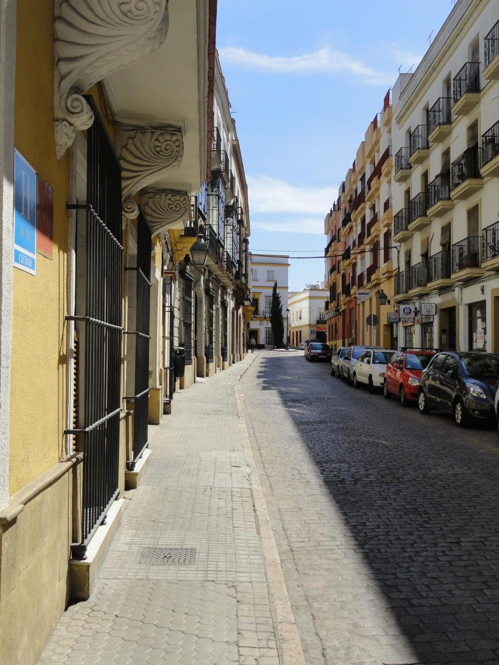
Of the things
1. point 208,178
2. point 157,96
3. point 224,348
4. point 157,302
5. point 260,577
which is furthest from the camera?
point 224,348

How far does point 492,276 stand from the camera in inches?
794

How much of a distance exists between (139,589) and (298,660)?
1.30 meters

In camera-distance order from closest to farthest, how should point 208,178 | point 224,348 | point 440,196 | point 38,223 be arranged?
point 38,223 → point 208,178 → point 440,196 → point 224,348

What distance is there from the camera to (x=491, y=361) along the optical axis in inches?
520

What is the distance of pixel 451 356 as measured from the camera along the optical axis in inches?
538

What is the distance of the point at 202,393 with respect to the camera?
18.0m

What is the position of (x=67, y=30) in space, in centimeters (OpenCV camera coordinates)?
(-100, -166, 341)

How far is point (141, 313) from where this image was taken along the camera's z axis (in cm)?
746

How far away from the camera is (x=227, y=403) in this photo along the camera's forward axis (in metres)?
15.7

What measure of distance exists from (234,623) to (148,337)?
4823 millimetres

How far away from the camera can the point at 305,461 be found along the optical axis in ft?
29.6

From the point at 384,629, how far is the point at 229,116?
29.9 metres

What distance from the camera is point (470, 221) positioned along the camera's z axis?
22953 mm

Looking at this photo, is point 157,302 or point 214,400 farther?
point 214,400

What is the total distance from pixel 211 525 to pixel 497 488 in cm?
368

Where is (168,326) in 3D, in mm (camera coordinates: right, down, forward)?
(-1891, -152, 14531)

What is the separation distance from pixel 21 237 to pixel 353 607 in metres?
3.14

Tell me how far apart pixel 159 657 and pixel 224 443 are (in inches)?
264

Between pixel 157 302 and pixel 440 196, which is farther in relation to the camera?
pixel 440 196

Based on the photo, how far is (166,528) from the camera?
18.0 ft

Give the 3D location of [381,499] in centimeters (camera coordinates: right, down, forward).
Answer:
(144, 184, 681)

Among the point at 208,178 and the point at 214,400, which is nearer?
the point at 208,178
